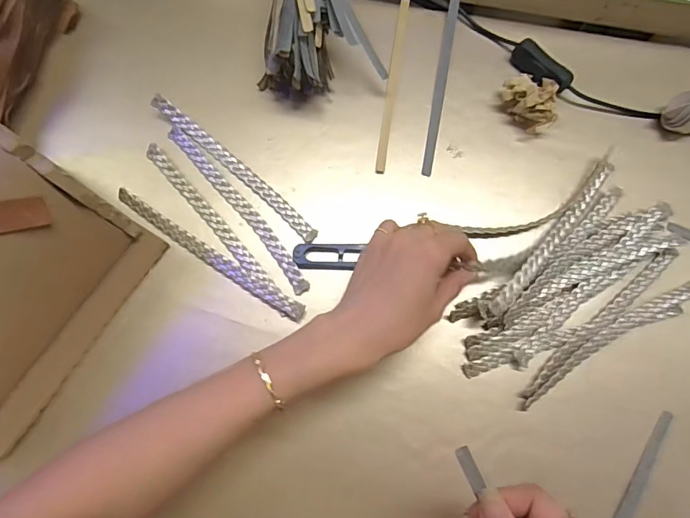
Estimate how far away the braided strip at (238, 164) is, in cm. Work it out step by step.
Endpoints: (153, 96), (315, 238)
True size ≈ 19.0 cm
Size in the image = √((315 - 153)² + (238 - 96)²) = 215 px
Focal length ≈ 430 px
Depth = focal length × true size / size in the image = 430 × 19.0 / 215 = 38.0 cm
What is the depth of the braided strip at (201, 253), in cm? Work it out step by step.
Endpoints: (118, 196), (304, 317)
True size ≈ 18.7 cm
Size in the image = √((304 - 118)² + (317 - 196)²) = 222 px
Depth = focal length × true size / size in the image = 430 × 18.7 / 222 = 36.2 cm
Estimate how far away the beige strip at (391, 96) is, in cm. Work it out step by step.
Endpoints: (405, 0), (378, 173)
True size ≈ 16.8 cm
Size in the image = √((405 - 378)² + (173 - 0)²) = 175 px
Depth = focal length × true size / size in the image = 430 × 16.8 / 175 = 41.3 cm
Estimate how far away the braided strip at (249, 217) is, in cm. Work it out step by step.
Endpoints: (173, 126), (308, 291)
True size ≈ 18.6 cm
Size in the image = √((308 - 173)² + (291 - 126)²) = 213 px
Depth = focal length × true size / size in the image = 430 × 18.6 / 213 = 37.5 cm
